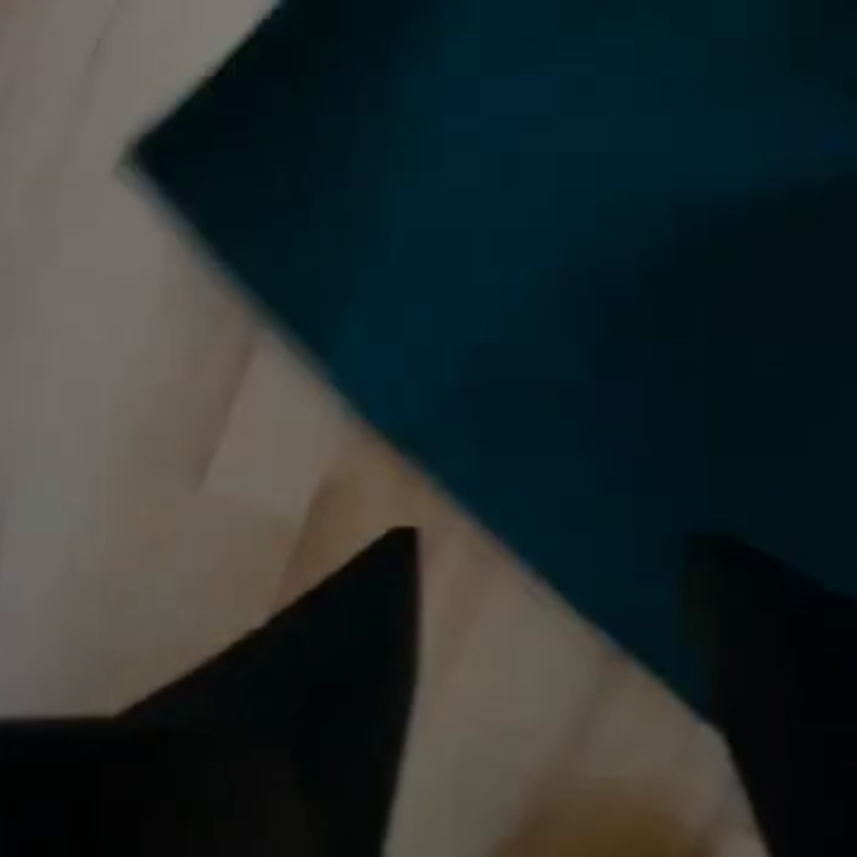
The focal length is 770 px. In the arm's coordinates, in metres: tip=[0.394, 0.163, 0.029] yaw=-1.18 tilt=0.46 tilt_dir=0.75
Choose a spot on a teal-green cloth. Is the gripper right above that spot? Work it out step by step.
Teal-green cloth: at (758, 270)
Where the gripper would land: (571, 555)
Error right in the picture ~ 0.033 m
Error up in the picture ~ 0.048 m
Picture right, in the arm's axes = (cos(yaw), sin(yaw)) = (cos(-1.18), sin(-1.18)) = (0.381, -0.925)
Picture up, in the arm's axes = (-sin(yaw), cos(yaw)) = (0.925, 0.381)
Move = error right * picture right + error up * picture up = 0.033 * (0.381, -0.925) + 0.048 * (0.925, 0.381) = (0.057, -0.012) m
Goal = tip + move = (0.394, 0.163) + (0.057, -0.012) = (0.451, 0.151) m
Distance to move = sqrt(0.057**2 + (-0.012)**2) = 0.058 m
Lined up (within 0.02 m)? 0.058 >= 0.02, so no
